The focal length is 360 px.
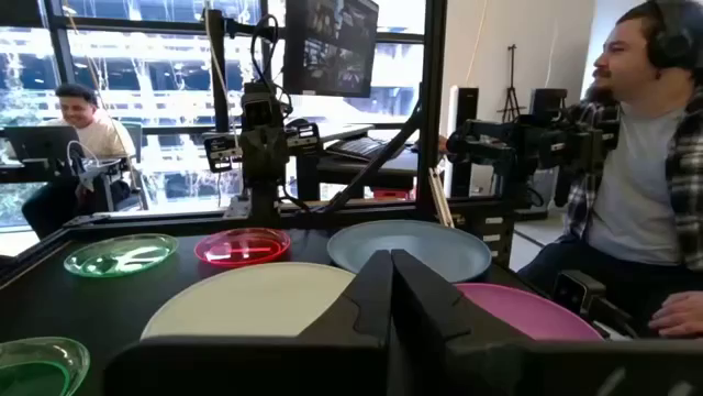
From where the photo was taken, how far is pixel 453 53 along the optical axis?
321.4cm

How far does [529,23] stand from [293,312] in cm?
377.8

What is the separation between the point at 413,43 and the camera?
10.851 feet

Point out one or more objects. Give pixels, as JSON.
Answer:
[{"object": "seated person", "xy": [648, 165]}]

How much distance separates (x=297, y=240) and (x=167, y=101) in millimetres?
2753

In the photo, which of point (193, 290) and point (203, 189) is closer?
point (193, 290)

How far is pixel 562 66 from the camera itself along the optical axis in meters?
3.456

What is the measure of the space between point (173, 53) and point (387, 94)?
1.843 metres

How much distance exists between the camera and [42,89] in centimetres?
262.2

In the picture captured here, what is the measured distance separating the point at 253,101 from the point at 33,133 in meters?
1.777

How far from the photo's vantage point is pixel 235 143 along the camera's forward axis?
571mm

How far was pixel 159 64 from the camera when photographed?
277.9cm

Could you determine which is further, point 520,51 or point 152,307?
point 520,51

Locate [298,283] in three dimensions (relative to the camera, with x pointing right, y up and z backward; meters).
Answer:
(-0.077, -0.111, -0.485)

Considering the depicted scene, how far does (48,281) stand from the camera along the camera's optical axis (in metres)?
0.504

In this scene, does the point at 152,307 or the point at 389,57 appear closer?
the point at 152,307

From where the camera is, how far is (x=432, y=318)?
65 millimetres

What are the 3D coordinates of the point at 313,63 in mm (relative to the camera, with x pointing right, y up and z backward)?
(-122, 407, -1046)
